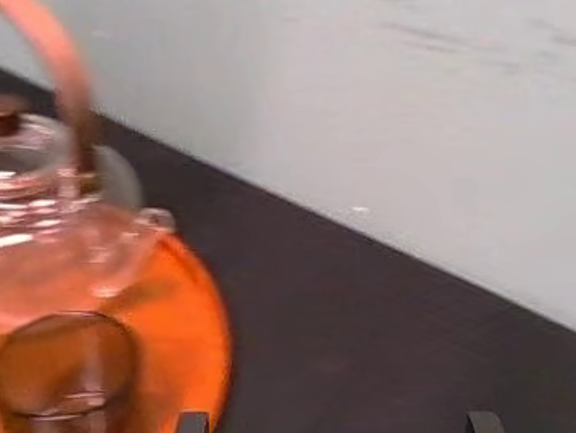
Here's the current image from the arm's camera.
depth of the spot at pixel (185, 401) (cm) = 35
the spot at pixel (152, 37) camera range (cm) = 57
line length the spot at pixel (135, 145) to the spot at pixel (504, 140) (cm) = 34
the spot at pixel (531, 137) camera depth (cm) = 40
